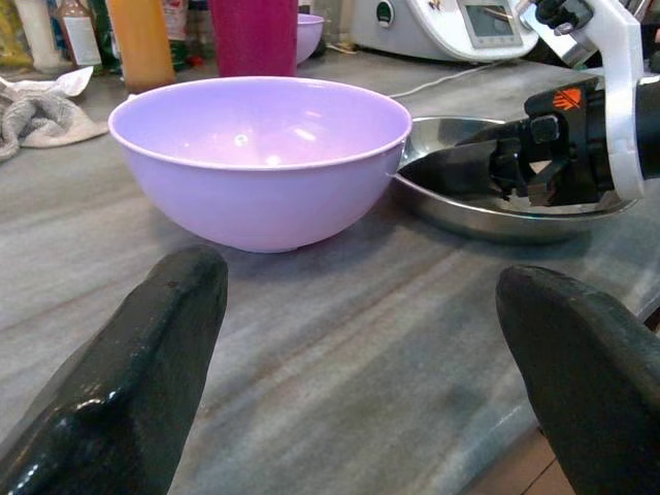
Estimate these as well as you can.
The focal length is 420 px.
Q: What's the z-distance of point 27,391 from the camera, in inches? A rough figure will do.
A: 6 inches or so.
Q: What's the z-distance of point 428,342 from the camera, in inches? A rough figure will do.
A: 7 inches or so.
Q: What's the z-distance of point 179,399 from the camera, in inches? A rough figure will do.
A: 3 inches or so.
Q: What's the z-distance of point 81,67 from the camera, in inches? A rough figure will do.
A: 19 inches or so.
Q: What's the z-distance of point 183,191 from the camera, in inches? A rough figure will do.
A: 6 inches or so.
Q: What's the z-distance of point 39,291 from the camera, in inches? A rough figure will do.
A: 7 inches or so.
